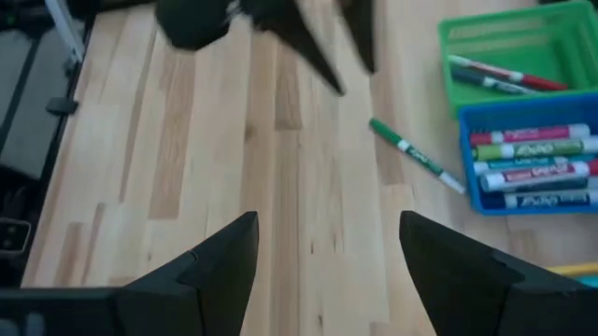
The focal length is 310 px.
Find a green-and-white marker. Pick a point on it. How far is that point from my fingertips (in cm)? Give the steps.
Where the fingertips would meet: pixel (329, 221), depth ≈ 10.9 cm
Green-and-white marker: pixel (380, 129), depth ≈ 38.0 cm
Forward = object depth - fingertip depth = 38.0 - 10.9 = 27.1 cm
Right of the fingertips ≈ 9.0 cm
Down from the fingertips ≈ -6.9 cm
Total distance = √(forward² + right² + down²) = √(27.1² + 9.0² + (-6.9)²) = 29.4 cm
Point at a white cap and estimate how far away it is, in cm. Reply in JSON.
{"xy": [492, 181], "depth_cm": 30.2}
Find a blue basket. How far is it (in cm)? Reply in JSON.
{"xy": [540, 111], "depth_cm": 30.8}
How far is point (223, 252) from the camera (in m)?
0.073
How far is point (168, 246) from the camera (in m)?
0.392
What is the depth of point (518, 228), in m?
0.318
